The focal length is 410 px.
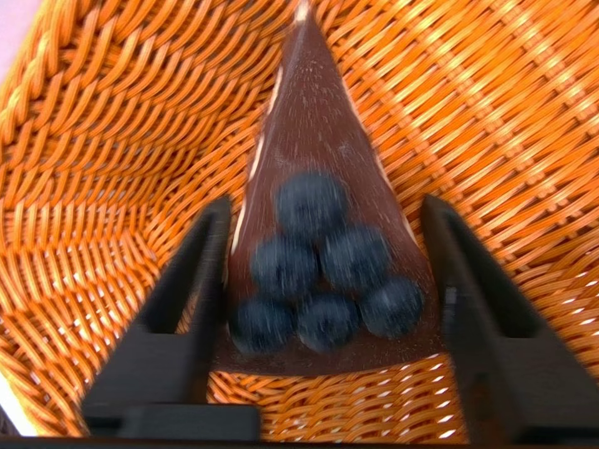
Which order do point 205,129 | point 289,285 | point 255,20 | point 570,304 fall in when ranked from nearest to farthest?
point 289,285 < point 570,304 < point 255,20 < point 205,129

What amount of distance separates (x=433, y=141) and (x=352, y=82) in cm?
4.3

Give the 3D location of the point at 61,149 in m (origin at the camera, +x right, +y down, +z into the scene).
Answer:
(-0.100, -0.031, 0.166)

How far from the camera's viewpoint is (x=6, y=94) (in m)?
0.143

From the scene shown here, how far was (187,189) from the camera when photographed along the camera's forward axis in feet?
0.719

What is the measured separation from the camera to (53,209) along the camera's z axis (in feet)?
0.624

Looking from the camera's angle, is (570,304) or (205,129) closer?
(570,304)

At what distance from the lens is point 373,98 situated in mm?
171

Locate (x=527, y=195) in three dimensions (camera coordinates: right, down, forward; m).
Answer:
(0.086, -0.011, 0.154)

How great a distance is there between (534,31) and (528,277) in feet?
0.292

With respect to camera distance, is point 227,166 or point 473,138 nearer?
point 473,138

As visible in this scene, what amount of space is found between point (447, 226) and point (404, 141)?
0.216 ft

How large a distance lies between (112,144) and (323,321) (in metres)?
0.133

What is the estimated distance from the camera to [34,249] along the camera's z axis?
0.191 meters

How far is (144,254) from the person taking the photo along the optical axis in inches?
8.98

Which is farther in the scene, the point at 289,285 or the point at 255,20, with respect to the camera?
the point at 255,20

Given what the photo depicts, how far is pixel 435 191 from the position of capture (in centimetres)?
16.7

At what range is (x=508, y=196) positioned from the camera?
0.156 meters

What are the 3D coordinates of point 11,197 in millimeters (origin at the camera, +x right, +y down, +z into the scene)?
(-126, -12, 172)

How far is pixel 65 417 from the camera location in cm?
16.8

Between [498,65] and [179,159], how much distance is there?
5.83 inches

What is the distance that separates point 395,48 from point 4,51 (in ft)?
0.466

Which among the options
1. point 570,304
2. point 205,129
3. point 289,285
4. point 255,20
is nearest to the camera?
point 289,285
